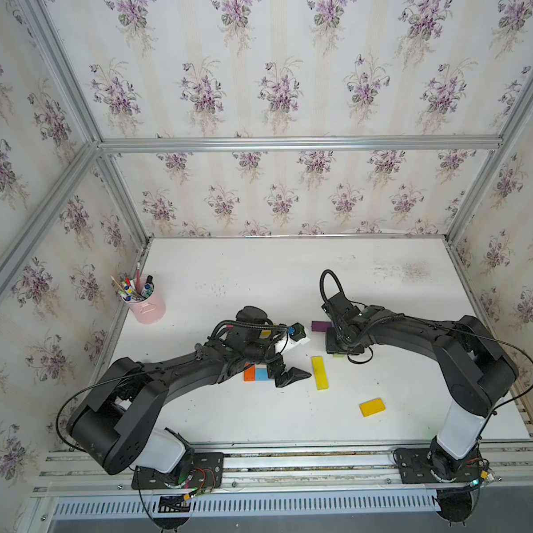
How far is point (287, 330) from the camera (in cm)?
80.9
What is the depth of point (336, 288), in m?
0.869
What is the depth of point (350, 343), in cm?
77.6
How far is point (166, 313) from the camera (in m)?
1.031
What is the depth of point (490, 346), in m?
0.505
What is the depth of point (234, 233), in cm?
126.0
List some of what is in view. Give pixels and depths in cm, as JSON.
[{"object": "yellow long block", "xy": [321, 378], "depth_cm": 88.4}, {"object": "yellow-orange block", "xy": [372, 407], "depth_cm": 83.9}, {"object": "pink pen cup", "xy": [150, 310], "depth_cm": 94.8}]
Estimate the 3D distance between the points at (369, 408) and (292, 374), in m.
0.258
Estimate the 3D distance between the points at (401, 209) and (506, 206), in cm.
32.9
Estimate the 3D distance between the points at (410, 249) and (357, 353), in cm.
55.9
